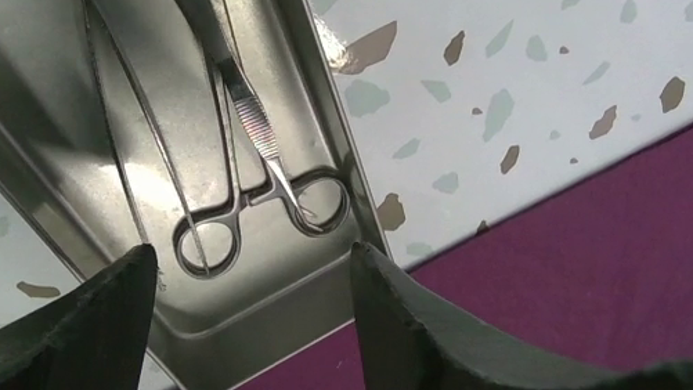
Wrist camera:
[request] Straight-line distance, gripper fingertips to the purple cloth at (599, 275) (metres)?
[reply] 0.240m
